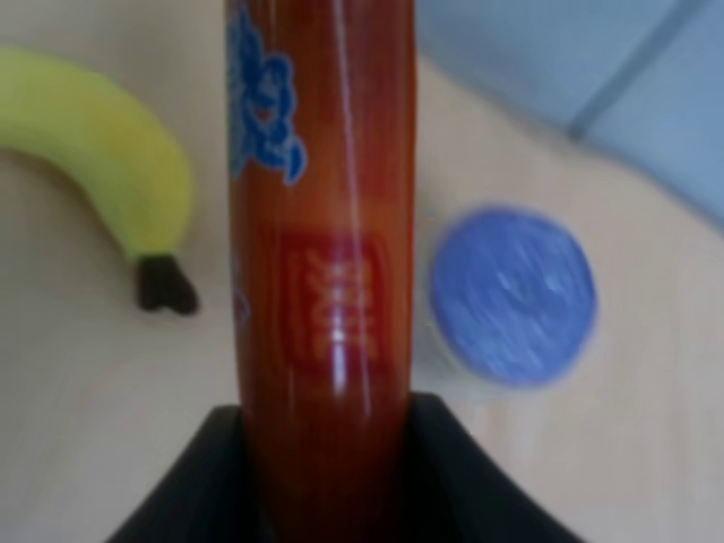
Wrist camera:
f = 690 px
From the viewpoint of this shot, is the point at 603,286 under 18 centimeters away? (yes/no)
No.
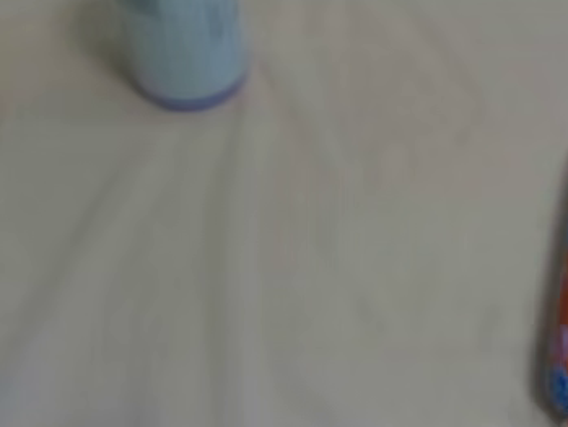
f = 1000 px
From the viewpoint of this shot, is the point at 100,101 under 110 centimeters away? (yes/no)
Yes.
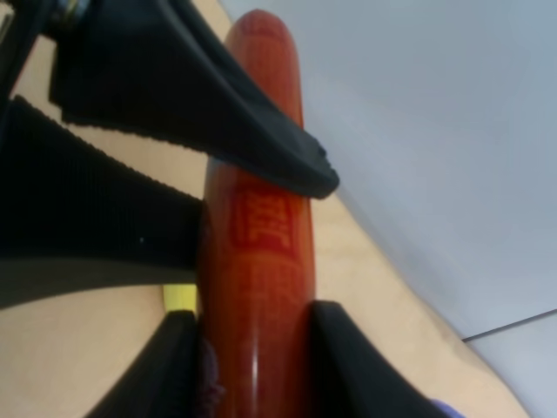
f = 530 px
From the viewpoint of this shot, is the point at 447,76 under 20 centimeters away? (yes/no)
No.
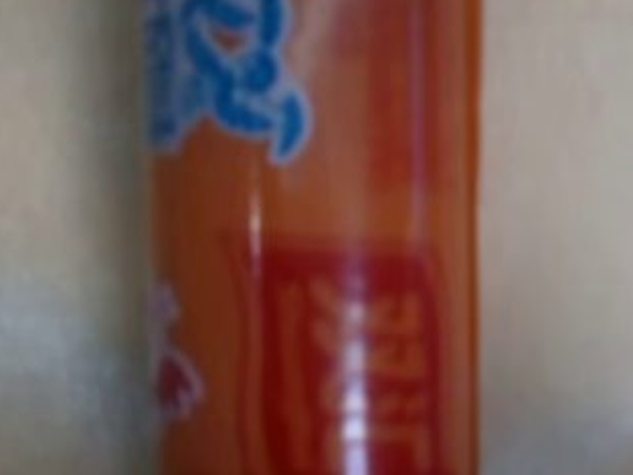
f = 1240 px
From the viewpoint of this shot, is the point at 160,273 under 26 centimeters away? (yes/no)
Yes.
